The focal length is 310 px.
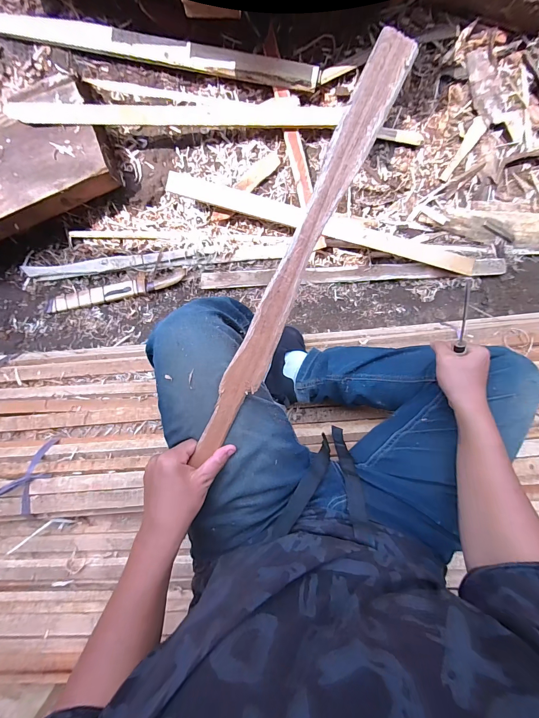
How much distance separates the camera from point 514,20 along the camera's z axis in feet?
2.660

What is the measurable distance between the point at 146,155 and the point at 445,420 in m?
1.092

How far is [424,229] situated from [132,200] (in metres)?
0.955

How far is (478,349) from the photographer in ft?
1.415

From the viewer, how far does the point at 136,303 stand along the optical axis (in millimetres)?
1051

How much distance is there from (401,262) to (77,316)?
1103mm

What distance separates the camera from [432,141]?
926mm

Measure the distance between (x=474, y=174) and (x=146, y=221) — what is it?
3.459 ft

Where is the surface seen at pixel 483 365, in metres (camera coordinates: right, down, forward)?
(0.293, 0.008, 0.422)

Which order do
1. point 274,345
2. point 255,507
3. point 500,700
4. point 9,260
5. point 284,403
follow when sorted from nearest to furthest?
point 500,700 → point 274,345 → point 255,507 → point 284,403 → point 9,260

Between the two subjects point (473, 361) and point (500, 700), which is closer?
point (500, 700)

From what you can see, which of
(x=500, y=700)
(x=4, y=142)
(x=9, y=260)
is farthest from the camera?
(x=9, y=260)

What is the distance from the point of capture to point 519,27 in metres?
0.821

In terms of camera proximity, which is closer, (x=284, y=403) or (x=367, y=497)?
(x=367, y=497)

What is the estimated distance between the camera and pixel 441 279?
3.341ft

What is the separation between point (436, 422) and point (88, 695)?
20.08 inches

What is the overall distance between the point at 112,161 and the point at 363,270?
2.725ft

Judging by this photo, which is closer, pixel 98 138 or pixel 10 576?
pixel 10 576

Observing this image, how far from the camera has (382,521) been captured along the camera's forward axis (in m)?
0.410

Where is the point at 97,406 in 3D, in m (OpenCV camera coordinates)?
(-0.411, 0.113, 0.737)

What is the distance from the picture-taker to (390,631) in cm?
21.3

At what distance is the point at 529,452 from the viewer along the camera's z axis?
0.575 metres

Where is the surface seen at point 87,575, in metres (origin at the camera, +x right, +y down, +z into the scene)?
(-0.371, 0.441, 0.628)
